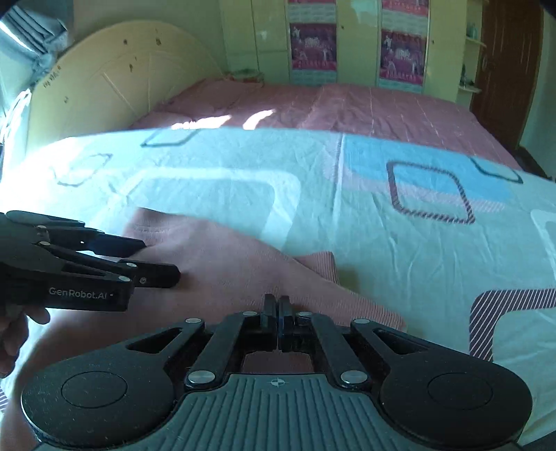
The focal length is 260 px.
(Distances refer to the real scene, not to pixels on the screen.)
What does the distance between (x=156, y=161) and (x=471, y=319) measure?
17.43 inches

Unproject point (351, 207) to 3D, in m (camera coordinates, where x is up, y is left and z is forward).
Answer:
(0.034, -0.074, 0.254)

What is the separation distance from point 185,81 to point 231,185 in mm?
1665

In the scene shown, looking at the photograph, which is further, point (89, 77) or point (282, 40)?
point (282, 40)

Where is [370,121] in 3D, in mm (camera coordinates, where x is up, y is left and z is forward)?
(515, -393, 983)

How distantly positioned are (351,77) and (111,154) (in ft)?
6.736

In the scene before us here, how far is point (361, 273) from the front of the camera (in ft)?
0.663

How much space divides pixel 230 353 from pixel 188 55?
6.429 feet

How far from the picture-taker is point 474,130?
0.950 m

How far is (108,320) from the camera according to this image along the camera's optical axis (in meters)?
0.150

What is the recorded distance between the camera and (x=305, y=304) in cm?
15.0

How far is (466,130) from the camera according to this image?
0.938 metres

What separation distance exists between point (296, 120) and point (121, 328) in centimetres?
115.4

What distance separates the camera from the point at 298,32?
160.9 cm

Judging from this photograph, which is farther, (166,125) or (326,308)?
(166,125)

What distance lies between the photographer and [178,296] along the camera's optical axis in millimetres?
166

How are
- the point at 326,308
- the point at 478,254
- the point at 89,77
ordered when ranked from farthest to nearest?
the point at 89,77 > the point at 478,254 > the point at 326,308

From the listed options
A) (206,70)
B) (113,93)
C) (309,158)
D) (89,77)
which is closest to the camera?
(309,158)

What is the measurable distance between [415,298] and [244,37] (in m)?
2.400

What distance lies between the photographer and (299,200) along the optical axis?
0.268 metres

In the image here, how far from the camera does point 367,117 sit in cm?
101.1

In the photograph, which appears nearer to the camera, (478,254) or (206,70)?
(478,254)

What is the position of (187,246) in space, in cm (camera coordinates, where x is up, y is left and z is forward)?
(-0.4, 7.1, 19.6)
